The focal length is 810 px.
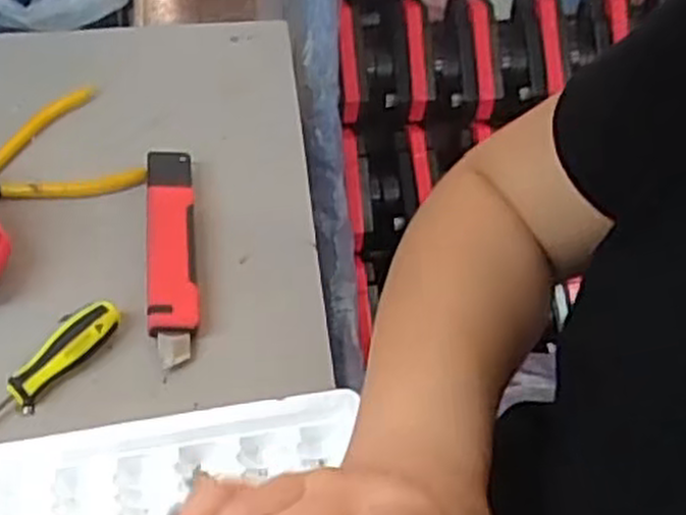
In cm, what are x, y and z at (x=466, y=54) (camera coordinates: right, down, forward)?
(13.7, -23.7, 100.2)

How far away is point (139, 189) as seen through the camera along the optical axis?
57.1 centimetres

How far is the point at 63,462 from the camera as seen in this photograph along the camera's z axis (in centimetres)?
40.6

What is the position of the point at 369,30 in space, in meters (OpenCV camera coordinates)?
(0.031, -0.307, 1.130)

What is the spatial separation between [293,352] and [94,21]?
0.366 m

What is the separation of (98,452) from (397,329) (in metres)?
0.168

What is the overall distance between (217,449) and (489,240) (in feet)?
0.581

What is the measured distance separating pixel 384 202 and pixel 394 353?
61.3 cm

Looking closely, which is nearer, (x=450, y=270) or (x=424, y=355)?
(x=424, y=355)

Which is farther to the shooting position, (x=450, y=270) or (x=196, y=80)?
(x=196, y=80)

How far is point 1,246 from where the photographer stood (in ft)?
1.567

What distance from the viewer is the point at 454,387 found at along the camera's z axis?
0.353 m

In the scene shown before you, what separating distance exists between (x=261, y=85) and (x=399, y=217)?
1.043 feet

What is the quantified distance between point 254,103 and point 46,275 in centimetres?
24.7

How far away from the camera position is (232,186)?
1.930 ft

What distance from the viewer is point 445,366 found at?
14.40 inches

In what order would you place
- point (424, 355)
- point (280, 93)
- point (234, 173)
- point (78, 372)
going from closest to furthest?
1. point (424, 355)
2. point (78, 372)
3. point (234, 173)
4. point (280, 93)

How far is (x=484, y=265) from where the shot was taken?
16.17 inches

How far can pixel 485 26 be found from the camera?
1.000m

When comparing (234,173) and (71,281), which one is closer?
(71,281)

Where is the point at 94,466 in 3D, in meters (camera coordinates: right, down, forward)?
(-0.130, 0.111, 0.410)

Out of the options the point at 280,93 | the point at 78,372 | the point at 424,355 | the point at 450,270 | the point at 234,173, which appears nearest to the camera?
the point at 424,355

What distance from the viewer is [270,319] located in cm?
52.8
